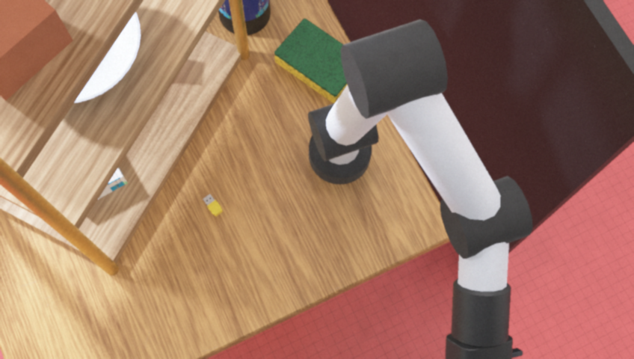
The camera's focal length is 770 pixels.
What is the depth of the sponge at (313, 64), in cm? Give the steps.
Actual size ≈ 7.6 cm
Edge pixels: (302, 81), (332, 37)
Size in the image = √((332 − 302)² + (81 − 37)²) = 53 px
Distance from the camera = focal length × actual size / size in the image = 770 × 7.6 / 53 = 110.4 cm
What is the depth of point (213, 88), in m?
1.067
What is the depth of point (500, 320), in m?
0.774
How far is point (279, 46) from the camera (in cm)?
107.6
